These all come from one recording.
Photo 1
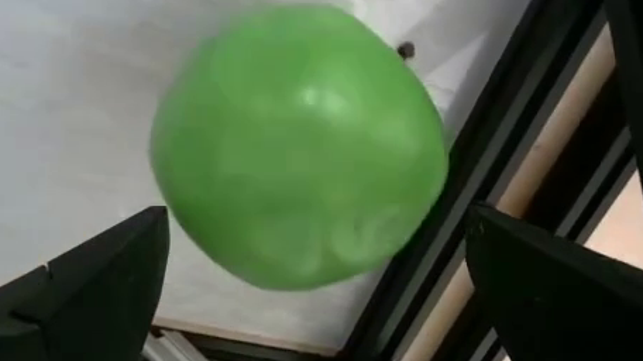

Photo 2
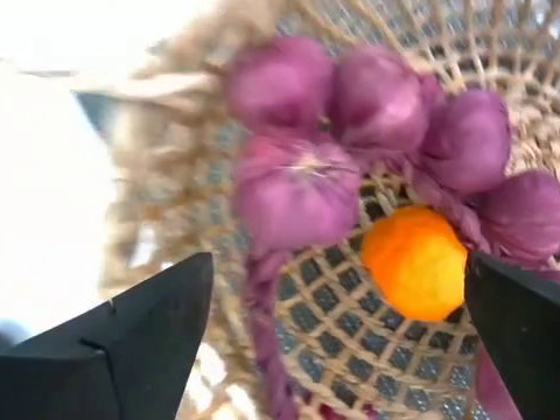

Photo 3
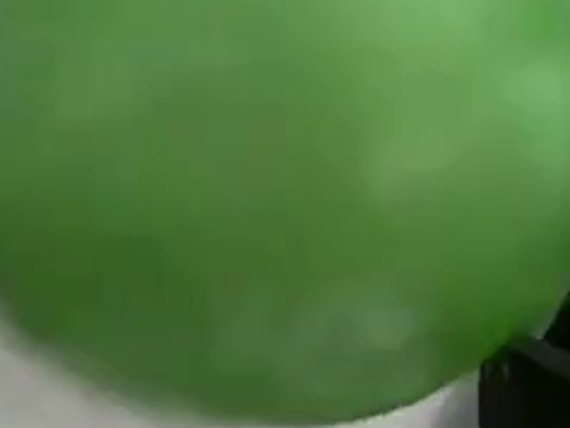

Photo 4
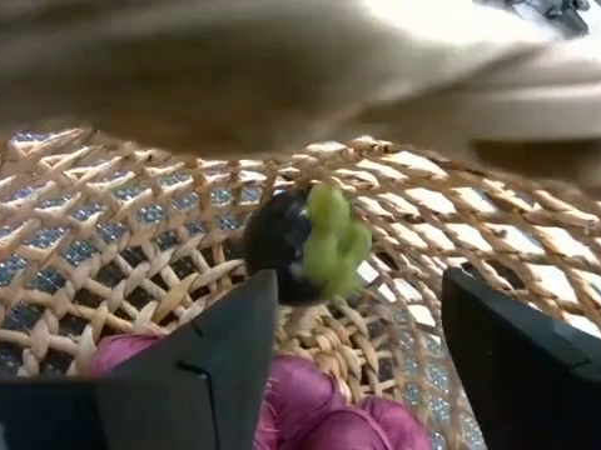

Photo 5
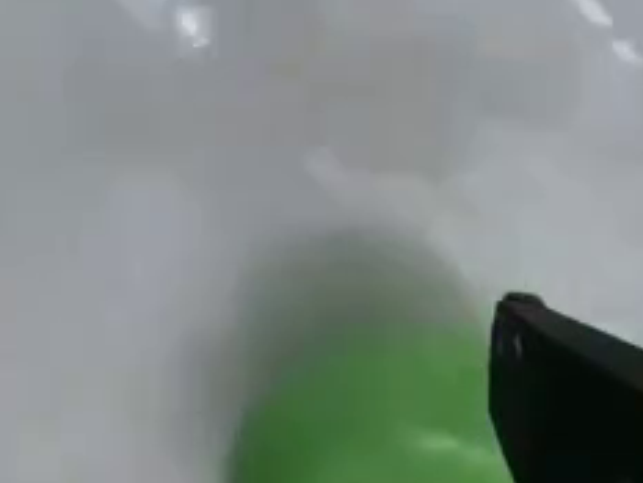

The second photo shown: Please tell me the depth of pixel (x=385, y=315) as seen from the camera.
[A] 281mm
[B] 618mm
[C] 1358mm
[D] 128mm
[A]
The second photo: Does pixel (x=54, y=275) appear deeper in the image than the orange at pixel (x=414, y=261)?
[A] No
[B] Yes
[B]
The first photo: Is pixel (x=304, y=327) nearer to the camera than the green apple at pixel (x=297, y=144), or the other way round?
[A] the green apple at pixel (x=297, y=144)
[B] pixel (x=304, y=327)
[A]
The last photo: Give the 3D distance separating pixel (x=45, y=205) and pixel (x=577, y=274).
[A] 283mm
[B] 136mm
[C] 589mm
[B]
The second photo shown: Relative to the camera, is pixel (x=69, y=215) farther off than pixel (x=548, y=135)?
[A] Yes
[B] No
[A]
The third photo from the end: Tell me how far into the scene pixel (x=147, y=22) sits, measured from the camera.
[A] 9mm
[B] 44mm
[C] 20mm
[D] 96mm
[D]
